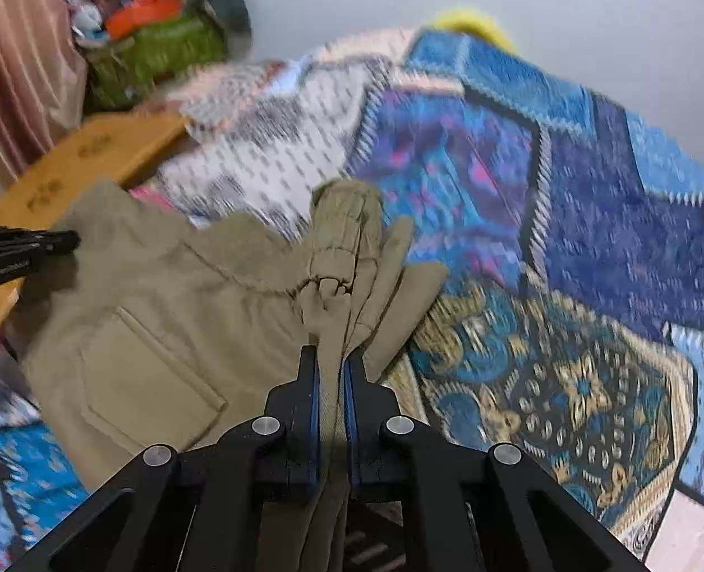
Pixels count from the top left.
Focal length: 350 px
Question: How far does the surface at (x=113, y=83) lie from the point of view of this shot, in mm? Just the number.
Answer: 951

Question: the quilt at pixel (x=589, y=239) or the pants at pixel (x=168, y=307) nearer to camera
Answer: pants

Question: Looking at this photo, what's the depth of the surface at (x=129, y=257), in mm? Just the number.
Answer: 215

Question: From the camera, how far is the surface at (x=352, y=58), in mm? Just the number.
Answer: 389

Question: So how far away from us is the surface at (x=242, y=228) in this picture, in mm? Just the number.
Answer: 216

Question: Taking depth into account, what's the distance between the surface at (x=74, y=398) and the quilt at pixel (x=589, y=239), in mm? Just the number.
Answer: 406

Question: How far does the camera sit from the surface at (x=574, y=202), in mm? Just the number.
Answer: 287

